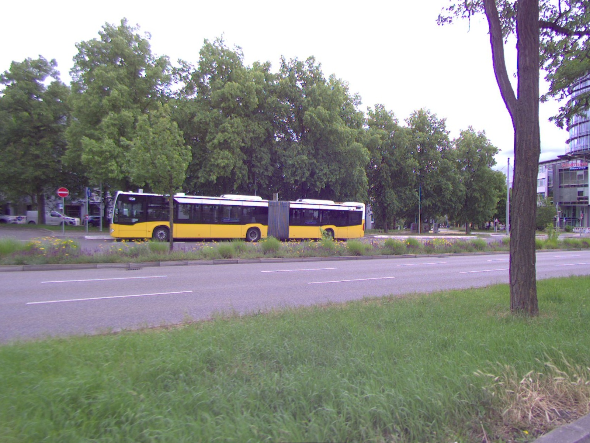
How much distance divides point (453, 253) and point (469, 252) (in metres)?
1.99

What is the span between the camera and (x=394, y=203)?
41456 mm

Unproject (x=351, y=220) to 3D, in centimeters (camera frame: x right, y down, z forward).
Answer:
(452, -8, 2891)

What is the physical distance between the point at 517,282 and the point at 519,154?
73.6 inches

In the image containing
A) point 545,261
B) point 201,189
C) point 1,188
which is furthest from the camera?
point 1,188

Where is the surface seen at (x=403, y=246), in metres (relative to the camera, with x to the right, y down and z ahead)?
(6.13, 1.33, 20.12)

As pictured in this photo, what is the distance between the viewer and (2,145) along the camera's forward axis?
33.3 meters

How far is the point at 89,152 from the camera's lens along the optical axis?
2320cm

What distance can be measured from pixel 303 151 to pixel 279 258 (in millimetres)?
15022

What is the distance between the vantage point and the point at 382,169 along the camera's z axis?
4480cm

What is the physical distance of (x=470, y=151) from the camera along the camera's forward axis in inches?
1876

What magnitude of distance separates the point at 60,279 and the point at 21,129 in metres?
30.5

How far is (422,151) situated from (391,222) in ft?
73.6

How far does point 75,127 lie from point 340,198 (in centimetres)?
2161

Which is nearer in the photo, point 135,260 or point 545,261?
point 135,260

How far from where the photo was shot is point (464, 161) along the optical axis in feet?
158

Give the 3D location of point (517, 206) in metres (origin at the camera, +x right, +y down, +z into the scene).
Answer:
(3.36, -0.22, 5.32)

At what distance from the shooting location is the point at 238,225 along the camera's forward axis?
2476 centimetres

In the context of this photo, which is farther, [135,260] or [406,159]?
[406,159]

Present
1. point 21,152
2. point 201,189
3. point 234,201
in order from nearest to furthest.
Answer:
point 234,201 → point 201,189 → point 21,152

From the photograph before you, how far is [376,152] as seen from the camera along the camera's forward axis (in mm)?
39366

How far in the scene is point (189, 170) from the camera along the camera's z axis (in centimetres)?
2812

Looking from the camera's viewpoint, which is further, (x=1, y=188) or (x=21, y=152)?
(x=1, y=188)
